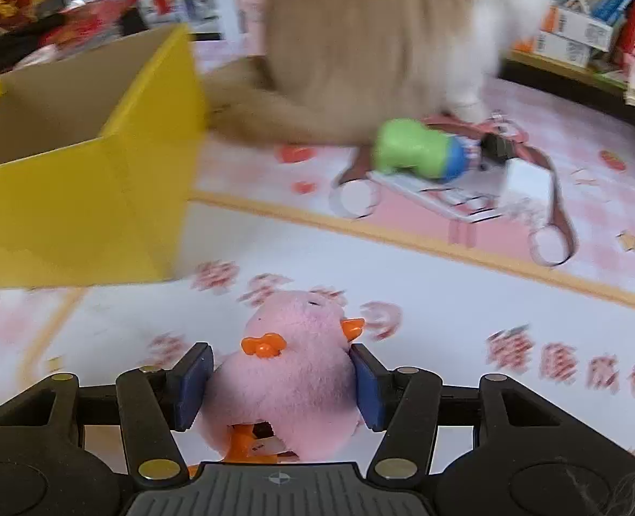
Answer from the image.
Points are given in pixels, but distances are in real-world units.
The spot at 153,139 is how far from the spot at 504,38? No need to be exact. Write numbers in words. three hundred twenty-eight millimetres
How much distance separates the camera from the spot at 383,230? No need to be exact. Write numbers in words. two hundred ninety-three millimetres
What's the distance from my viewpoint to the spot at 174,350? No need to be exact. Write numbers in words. two hundred thirty-one millimetres
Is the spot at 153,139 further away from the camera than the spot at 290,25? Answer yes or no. no
